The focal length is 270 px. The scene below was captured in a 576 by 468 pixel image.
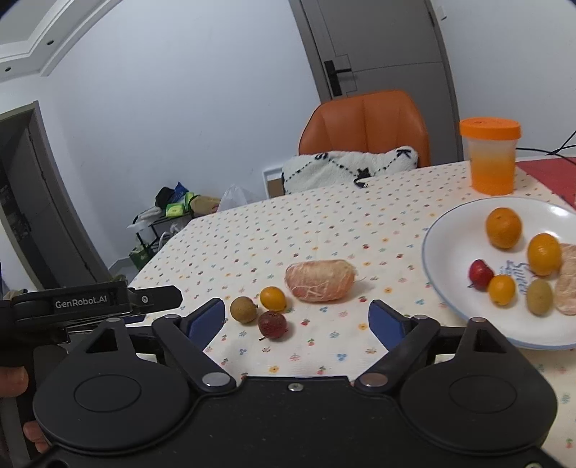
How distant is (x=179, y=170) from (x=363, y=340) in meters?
1.954

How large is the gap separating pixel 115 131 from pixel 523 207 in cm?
242.0

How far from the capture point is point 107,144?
1.761 m

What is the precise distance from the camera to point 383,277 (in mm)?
254

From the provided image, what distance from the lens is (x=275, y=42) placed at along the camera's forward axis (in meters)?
1.329

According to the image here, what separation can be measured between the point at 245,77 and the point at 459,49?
4.303ft

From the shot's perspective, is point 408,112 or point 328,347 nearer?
point 328,347

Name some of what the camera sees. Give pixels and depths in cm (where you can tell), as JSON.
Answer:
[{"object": "dark red fruit", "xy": [273, 325], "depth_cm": 21.8}, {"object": "peeled pomelo segment", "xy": [319, 280], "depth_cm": 24.4}, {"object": "white plate", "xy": [446, 284]}, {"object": "orange-lidded jar", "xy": [490, 158], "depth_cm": 29.5}, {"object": "brown longan", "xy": [244, 310], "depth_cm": 24.5}, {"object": "small orange kumquat", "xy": [273, 298], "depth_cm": 24.9}]

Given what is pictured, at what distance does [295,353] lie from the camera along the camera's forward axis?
20.5cm

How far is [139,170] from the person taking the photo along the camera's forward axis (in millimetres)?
1857

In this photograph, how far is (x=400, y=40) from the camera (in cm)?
121.0

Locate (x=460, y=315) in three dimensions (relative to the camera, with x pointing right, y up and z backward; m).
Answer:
(0.104, -0.049, -0.143)

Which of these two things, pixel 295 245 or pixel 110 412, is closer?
pixel 110 412

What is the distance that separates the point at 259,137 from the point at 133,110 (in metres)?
1.053

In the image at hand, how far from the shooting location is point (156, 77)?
4.866 ft

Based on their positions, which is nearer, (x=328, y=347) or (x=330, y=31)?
(x=328, y=347)

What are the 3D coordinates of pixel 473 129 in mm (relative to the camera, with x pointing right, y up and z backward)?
(245, 150, -289)

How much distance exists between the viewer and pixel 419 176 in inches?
17.77
